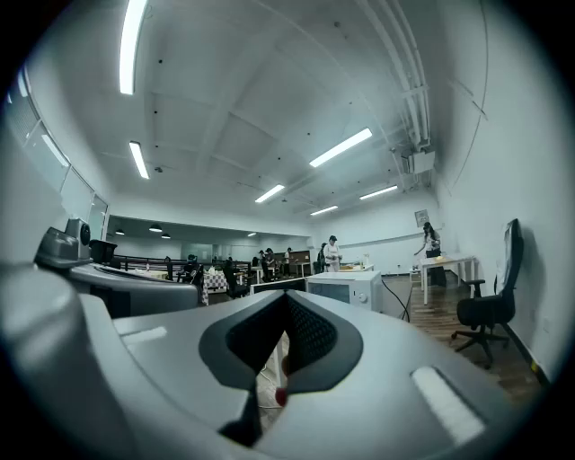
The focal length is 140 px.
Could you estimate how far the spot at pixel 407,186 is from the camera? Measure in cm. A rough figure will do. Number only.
378
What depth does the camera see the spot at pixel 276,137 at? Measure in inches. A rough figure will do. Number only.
112
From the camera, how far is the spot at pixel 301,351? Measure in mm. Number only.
77
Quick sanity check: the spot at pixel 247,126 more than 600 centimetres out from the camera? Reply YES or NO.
NO
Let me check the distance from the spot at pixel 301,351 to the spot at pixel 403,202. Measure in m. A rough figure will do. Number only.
5.92
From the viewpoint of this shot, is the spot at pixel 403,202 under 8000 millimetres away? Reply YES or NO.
YES
